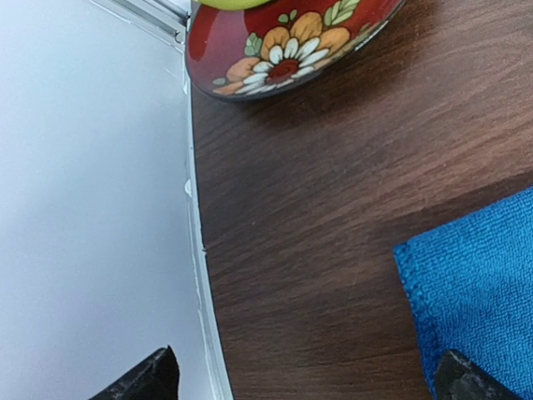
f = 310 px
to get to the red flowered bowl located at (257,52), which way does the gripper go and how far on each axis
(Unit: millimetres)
28 to the left; 101 up; 118 forward

